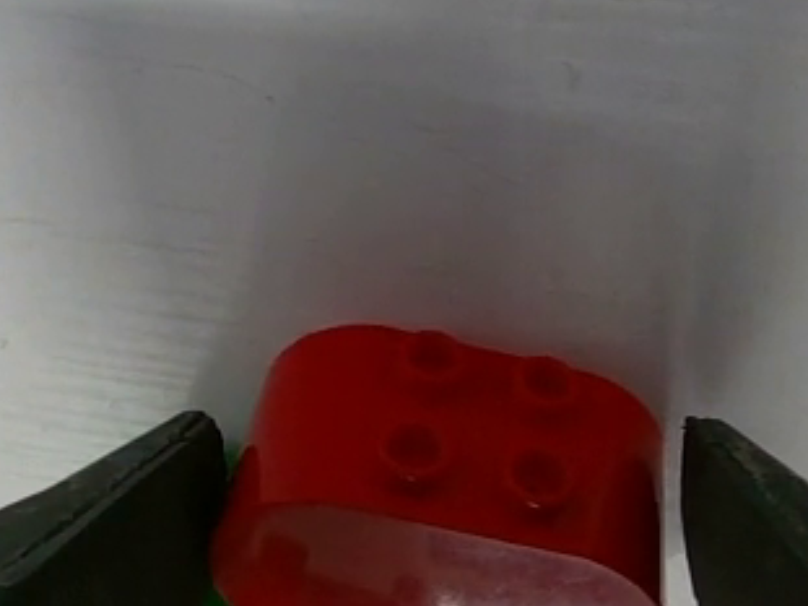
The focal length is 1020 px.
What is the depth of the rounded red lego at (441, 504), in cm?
13.6
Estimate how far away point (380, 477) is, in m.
0.127
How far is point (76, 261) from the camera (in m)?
0.146
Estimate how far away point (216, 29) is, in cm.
11.7
